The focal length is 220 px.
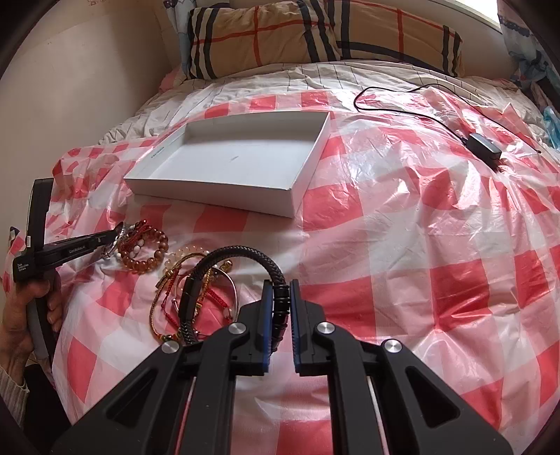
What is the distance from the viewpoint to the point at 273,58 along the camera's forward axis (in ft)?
2.026

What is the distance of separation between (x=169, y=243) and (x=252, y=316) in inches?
6.75

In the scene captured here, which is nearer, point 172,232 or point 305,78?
point 172,232

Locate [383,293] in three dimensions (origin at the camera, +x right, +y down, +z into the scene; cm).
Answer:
(7.1, 4.1, 13.3)

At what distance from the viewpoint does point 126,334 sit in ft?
0.473

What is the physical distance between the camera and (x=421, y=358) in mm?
107

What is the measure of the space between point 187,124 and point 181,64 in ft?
2.281

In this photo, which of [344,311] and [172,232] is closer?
[344,311]

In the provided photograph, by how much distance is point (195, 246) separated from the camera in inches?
8.07

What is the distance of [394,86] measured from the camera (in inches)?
16.32

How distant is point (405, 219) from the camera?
16.0 centimetres

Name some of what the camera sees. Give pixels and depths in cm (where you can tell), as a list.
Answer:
- black braided bracelet (245, 252)
- checked sheet (403, 245): 14.8 cm

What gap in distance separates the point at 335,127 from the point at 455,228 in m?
0.227

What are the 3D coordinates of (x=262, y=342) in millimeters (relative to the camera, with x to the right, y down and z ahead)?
(-7, 39, 71)

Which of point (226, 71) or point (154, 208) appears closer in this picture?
point (154, 208)

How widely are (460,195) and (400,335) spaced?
0.159 meters

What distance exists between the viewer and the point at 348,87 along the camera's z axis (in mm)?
445

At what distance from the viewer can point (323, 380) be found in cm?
10.4
